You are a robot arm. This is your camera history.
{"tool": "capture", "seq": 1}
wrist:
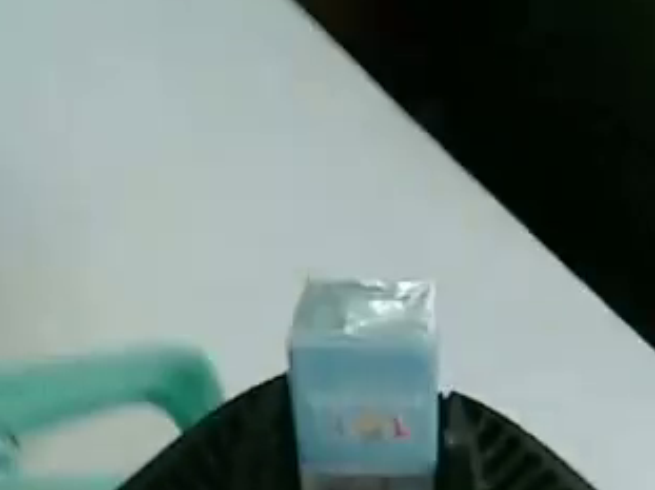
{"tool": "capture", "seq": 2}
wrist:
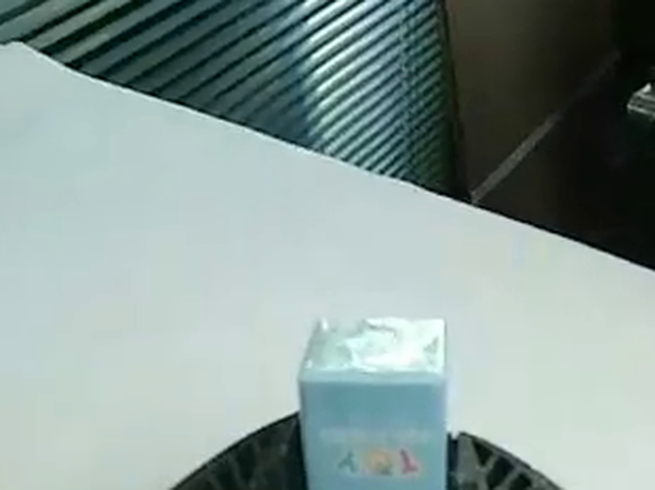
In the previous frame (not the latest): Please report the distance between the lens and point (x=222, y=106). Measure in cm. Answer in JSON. {"answer_cm": 51.8}
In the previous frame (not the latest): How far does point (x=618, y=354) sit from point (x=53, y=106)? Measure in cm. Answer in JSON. {"answer_cm": 32.0}
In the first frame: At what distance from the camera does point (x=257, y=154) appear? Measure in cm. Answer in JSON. {"answer_cm": 50.7}
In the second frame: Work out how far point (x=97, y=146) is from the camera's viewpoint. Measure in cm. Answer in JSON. {"answer_cm": 62.0}
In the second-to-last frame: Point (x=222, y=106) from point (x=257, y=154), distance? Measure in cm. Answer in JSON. {"answer_cm": 3.4}
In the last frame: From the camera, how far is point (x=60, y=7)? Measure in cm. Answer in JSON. {"answer_cm": 82.4}
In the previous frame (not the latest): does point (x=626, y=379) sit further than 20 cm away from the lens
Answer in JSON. {"answer": true}
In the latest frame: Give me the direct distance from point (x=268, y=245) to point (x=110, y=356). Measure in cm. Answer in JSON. {"answer_cm": 10.6}
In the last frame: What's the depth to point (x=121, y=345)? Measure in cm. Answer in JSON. {"answer_cm": 48.5}
